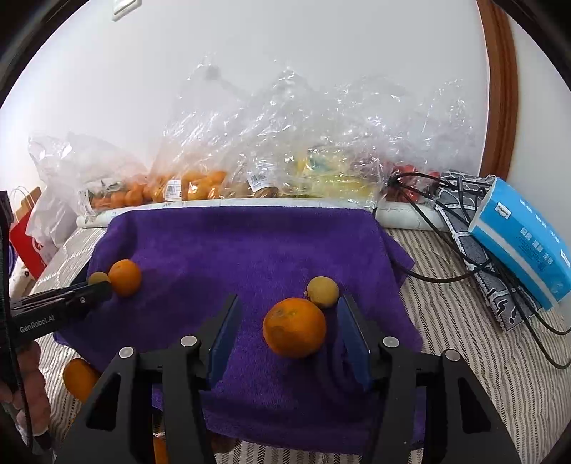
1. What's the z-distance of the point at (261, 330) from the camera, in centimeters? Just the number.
15.9
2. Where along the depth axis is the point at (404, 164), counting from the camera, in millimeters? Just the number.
261
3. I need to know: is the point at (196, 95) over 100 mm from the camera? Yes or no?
Yes
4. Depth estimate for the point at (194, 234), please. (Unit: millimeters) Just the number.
253
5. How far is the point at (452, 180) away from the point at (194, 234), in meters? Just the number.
0.419
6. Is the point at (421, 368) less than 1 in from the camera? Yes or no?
No
